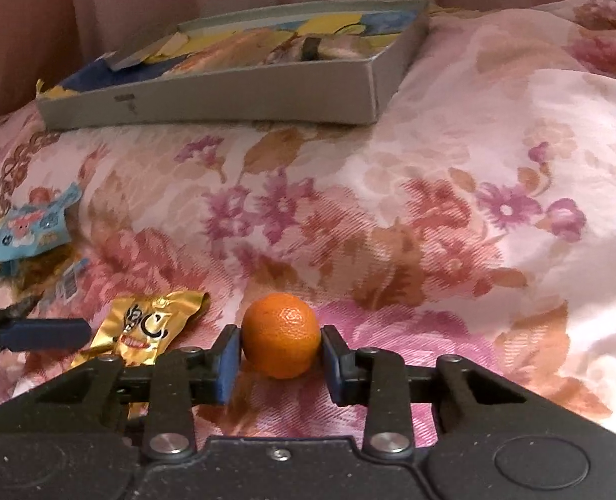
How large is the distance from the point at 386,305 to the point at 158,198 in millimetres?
148

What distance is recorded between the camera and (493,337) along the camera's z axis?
160mm

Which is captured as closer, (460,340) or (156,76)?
(460,340)

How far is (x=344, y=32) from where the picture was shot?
340mm

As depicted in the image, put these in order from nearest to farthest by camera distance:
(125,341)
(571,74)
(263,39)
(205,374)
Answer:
(205,374) < (125,341) < (571,74) < (263,39)

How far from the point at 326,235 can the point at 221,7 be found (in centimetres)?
52.8

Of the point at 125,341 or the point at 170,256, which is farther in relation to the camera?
the point at 170,256

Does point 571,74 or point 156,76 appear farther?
point 156,76

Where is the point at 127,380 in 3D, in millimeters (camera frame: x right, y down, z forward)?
(-44, 32, 80)

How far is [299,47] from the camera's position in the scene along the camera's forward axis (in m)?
0.204

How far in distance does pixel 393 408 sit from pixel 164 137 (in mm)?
233

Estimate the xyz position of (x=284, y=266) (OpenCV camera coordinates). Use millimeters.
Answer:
(-12, 9, 194)

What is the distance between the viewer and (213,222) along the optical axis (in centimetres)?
20.4

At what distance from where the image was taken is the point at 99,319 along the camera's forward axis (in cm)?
19.5

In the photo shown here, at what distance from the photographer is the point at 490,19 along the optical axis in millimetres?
244

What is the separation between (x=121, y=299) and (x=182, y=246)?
0.050 meters

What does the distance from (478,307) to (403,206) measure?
0.061 metres

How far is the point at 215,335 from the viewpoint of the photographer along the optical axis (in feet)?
0.611

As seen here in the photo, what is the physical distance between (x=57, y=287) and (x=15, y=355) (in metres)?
0.055

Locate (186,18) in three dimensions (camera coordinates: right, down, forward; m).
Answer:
(-0.197, -0.387, 0.517)

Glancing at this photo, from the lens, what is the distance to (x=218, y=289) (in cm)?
20.1

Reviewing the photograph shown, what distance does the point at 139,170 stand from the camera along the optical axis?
9.00 inches

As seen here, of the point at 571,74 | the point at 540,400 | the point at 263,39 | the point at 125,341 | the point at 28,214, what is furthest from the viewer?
the point at 263,39
